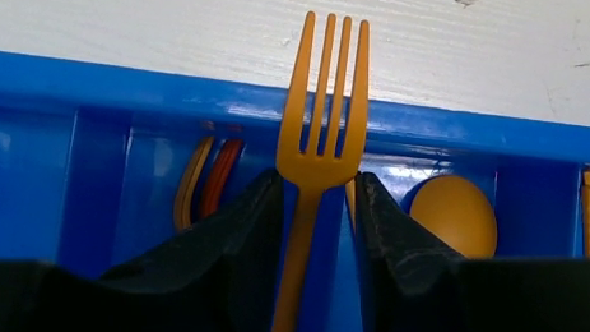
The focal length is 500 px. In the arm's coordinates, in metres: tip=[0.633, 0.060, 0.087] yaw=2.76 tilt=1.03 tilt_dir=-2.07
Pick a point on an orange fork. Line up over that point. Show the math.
Orange fork: pixel (317, 167)
Going straight down, the gripper lands at: (317, 182)
Offset right in the image ≈ -0.002 m
Offset up in the image ≈ 0.003 m
Image right, in the arm's axes = (cos(yaw), sin(yaw)) = (cos(2.76), sin(2.76)) = (-0.928, 0.372)
Image up, in the arm's axes = (-sin(yaw), cos(yaw)) = (-0.372, -0.928)
Move = offset right * image right + offset up * image up = -0.002 * (-0.928, 0.372) + 0.003 * (-0.372, -0.928) = (0.001, -0.004) m
Target = tip + move = (0.633, 0.060) + (0.001, -0.004) = (0.634, 0.056) m
Length of the move = sqrt(0.001^2 + (-0.004)^2) = 0.004 m
Lined up already (within 0.02 m)? 0.004 < 0.02, so yes
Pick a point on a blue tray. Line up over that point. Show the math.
Blue tray: pixel (473, 141)
Going straight down, the gripper lands at: (317, 182)
Offset right in the image ≈ 0.042 m
Offset up in the image ≈ 0.011 m
Image right, in the arm's axes = (cos(yaw), sin(yaw)) = (cos(2.76), sin(2.76)) = (-0.928, 0.372)
Image up, in the arm's axes = (-sin(yaw), cos(yaw)) = (-0.372, -0.928)
Move = offset right * image right + offset up * image up = 0.042 * (-0.928, 0.372) + 0.011 * (-0.372, -0.928) = (-0.043, 0.005) m
Target = tip + move = (0.633, 0.060) + (-0.043, 0.005) = (0.590, 0.065) m
Length of the move = sqrt((-0.043)^2 + 0.005^2) = 0.043 m
Lined up already (within 0.02 m)? 0.043 >= 0.02, so no
